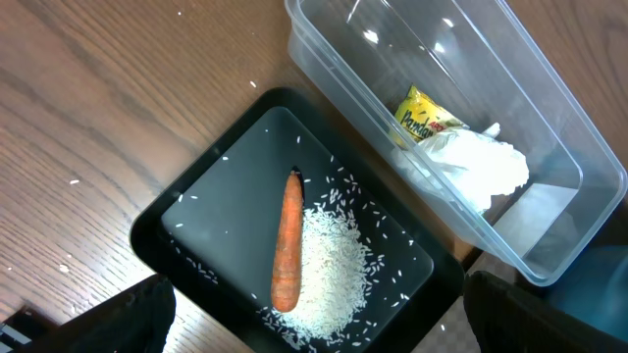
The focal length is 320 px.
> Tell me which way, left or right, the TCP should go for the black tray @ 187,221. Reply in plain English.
The black tray @ 187,221 is positioned to the gripper's left.
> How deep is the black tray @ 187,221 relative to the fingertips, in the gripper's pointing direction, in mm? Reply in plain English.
Along the gripper's pointing direction, the black tray @ 187,221 lies ahead of the fingertips by 173mm.
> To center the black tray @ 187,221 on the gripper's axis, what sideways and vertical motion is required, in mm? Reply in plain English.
The in-plane displacement from the gripper axis to the black tray @ 187,221 amounts to 118mm to the left and 93mm down.
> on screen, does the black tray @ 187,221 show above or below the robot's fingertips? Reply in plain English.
In the frame, the black tray @ 187,221 is above the robot's fingertips.
